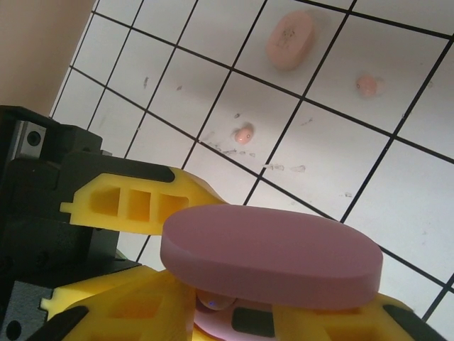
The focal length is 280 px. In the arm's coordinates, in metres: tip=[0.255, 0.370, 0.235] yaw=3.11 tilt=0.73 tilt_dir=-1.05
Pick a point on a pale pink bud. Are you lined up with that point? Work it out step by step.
Pale pink bud: at (243, 133)
Going straight down, the gripper lands at: (233, 277)
Gap right in the image ≈ -0.080 m (measured in the arm's xy plane; from this camera angle, the point appears right of the landing spot)
Gap up in the image ≈ 0.113 m
Image right, in the arm's axes = (cos(yaw), sin(yaw)) = (cos(3.11), sin(3.11)) = (-1.000, 0.032)
Image up, in the arm's axes = (-sin(yaw), cos(yaw)) = (-0.032, -1.000)
Move = gap right * image right + gap up * image up = -0.080 * (-1.000, 0.032) + 0.113 * (-0.032, -1.000) = (0.076, -0.116) m
New position = tip + move = (0.255, 0.370) + (0.076, -0.116) = (0.331, 0.254) m
Distance to move = sqrt(0.076^2 + (-0.116)^2) = 0.139 m
Lined up (within 0.02 m)? 0.139 >= 0.02, so no
